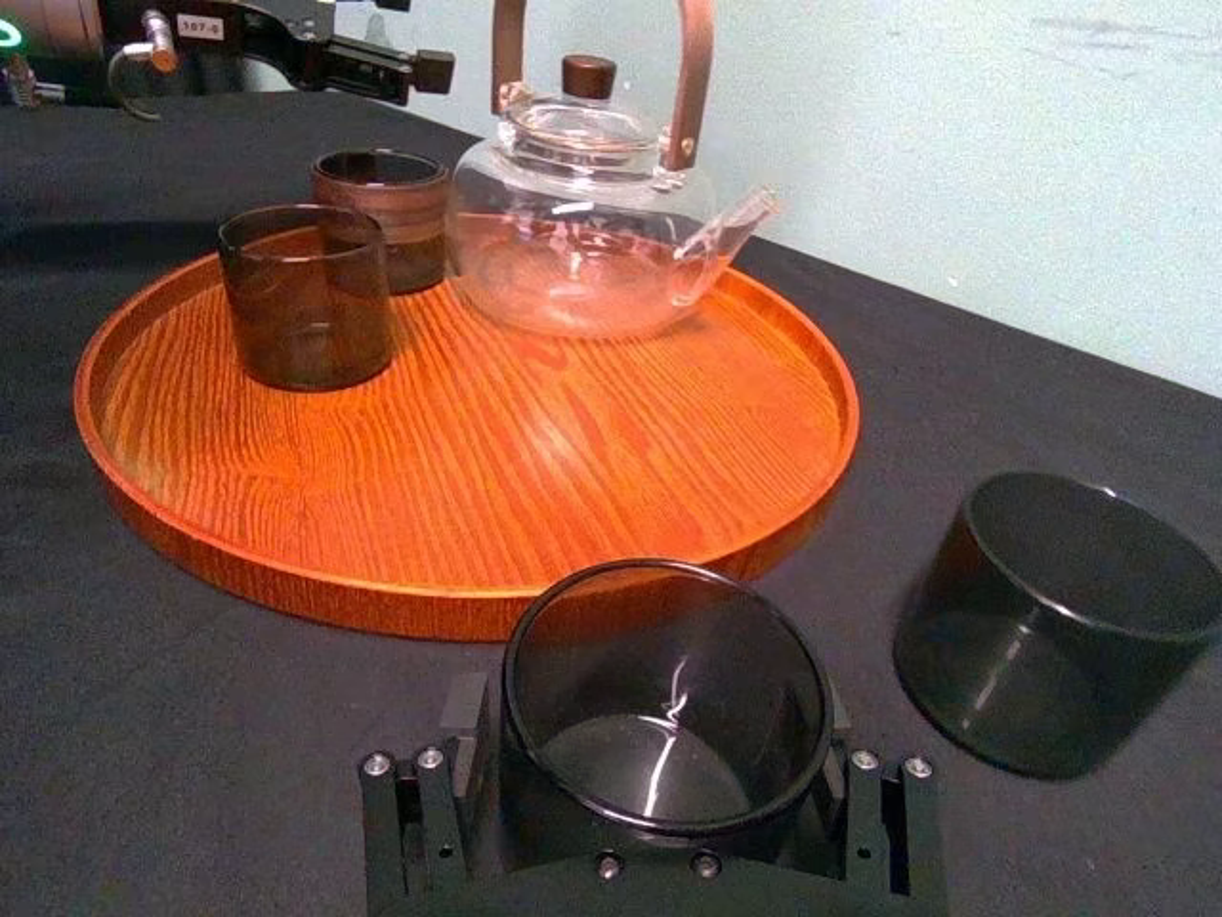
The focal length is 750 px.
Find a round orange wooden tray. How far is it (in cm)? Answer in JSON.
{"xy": [476, 440], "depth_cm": 30.5}
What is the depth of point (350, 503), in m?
0.265
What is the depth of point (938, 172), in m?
0.475
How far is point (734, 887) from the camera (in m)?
0.118
